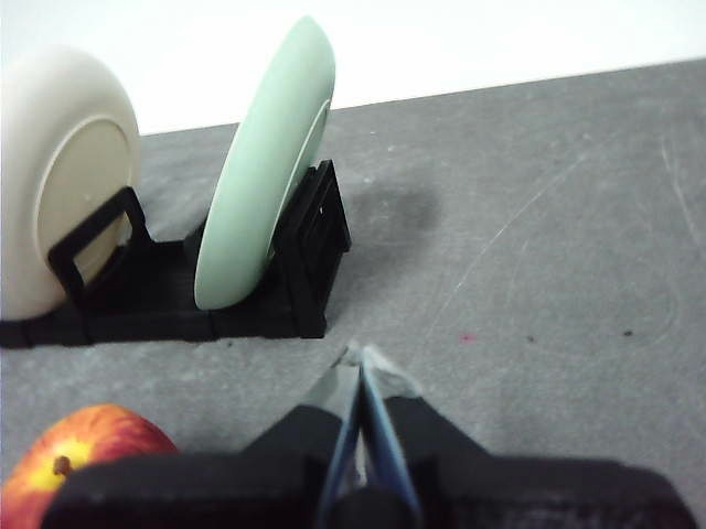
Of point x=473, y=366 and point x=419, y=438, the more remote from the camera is point x=473, y=366.
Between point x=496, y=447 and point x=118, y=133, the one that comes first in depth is point x=496, y=447.
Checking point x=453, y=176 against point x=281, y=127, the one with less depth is point x=281, y=127.
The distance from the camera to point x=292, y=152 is 261 mm.
